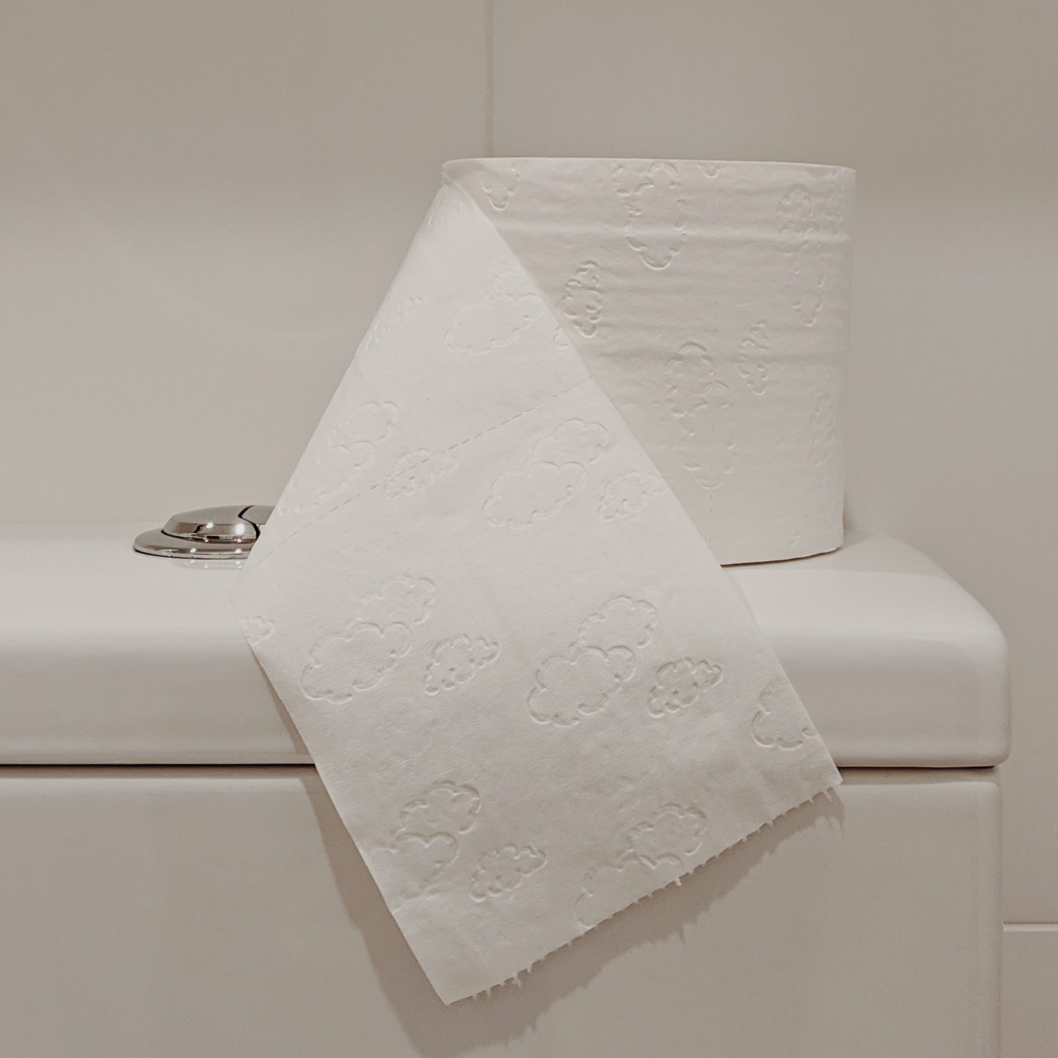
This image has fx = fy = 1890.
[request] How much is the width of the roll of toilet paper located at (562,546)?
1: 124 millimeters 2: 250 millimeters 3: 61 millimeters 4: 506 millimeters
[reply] 1
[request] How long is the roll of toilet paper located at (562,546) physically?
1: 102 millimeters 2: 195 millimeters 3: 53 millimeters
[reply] 2
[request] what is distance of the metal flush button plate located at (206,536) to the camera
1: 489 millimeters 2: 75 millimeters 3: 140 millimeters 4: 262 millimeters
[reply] 1
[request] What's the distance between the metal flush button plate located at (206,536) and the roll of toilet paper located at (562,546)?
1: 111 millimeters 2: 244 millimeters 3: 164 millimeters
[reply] 1
